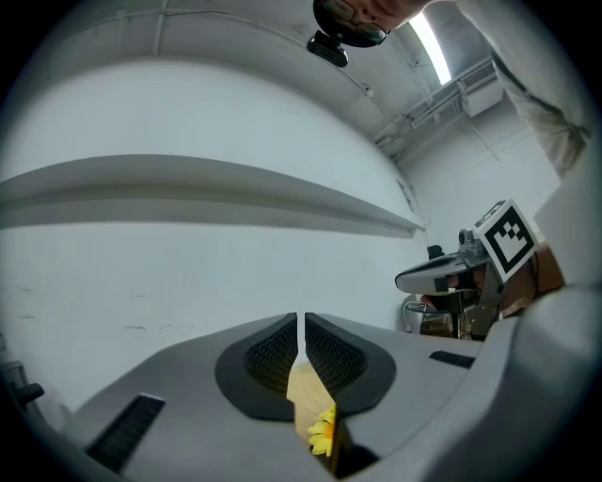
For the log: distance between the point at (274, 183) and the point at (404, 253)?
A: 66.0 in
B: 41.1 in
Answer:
A
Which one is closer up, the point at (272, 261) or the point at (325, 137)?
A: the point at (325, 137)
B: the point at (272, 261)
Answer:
B
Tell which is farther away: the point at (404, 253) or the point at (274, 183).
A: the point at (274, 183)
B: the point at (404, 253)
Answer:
B
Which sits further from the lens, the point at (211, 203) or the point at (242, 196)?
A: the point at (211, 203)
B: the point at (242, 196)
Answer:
B
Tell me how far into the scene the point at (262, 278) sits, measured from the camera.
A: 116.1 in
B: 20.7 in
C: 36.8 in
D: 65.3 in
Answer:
B
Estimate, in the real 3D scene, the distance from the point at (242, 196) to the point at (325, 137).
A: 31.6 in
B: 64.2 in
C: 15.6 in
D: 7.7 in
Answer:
A
